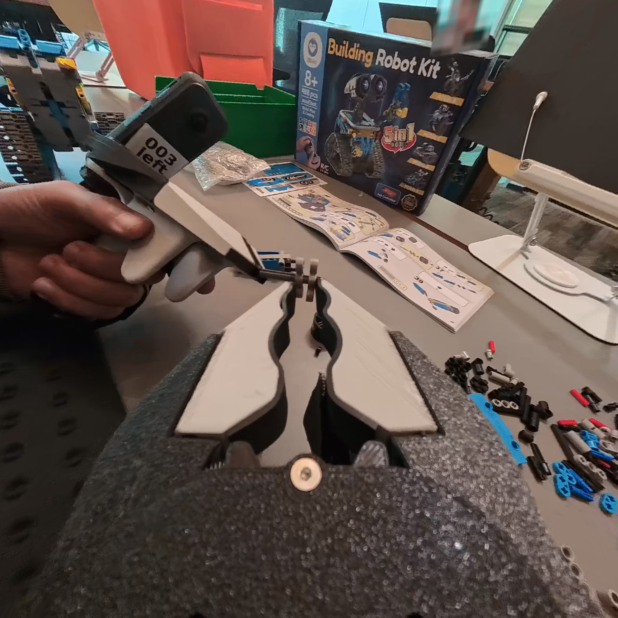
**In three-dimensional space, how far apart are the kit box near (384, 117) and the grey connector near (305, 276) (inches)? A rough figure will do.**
It's about 18 inches.

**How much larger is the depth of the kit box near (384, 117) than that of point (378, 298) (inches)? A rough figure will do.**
About 5 inches further away.

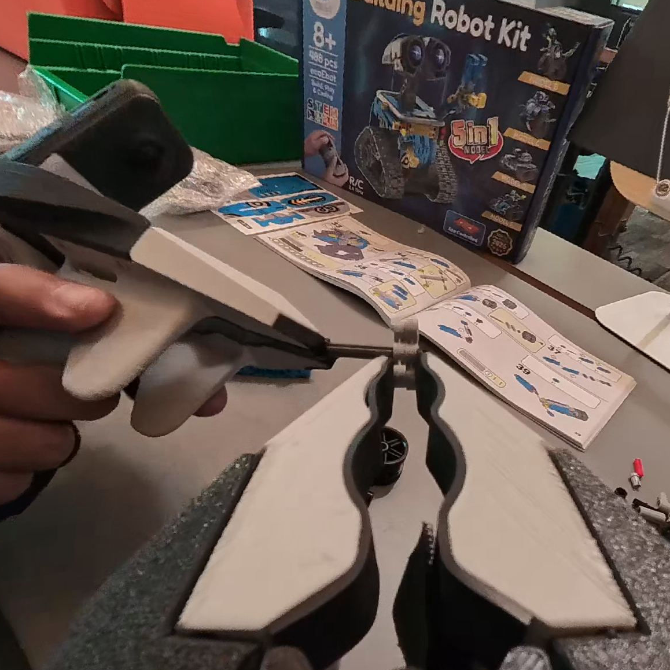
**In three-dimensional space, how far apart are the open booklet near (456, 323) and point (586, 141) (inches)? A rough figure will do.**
It's about 9 inches.

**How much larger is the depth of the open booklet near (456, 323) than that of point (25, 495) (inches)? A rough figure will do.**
About 8 inches further away.

